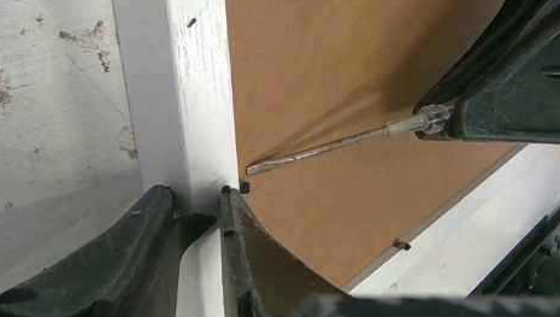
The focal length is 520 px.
How far into the scene is the point at (43,122), counting from the camera?
[A] 26.5cm [B] 12.8cm

B

What is the distance between the camera and the point at (155,282)?
[A] 5.0cm [B] 2.5cm [C] 9.9cm [D] 1.3cm

C

Please tell me the depth of the point at (323,234) as seen from the camera.
[A] 21.5cm [B] 6.2cm [C] 9.4cm [D] 14.2cm

A

What depth would a depth sensor at the camera report for the point at (489,1)?
[A] 39.1cm [B] 27.1cm

B

Which is the far one, the point at (499,80) or the point at (171,116)?
[A] the point at (171,116) [B] the point at (499,80)

B

Please tell me the depth of the point at (290,65) as seen from the camera.
[A] 33.6cm [B] 63.8cm [C] 17.7cm [D] 9.3cm

C

If I drew a straight line from the point at (43,122) to the point at (323,234), how long would it be?
[A] 12.3cm [B] 23.8cm

A

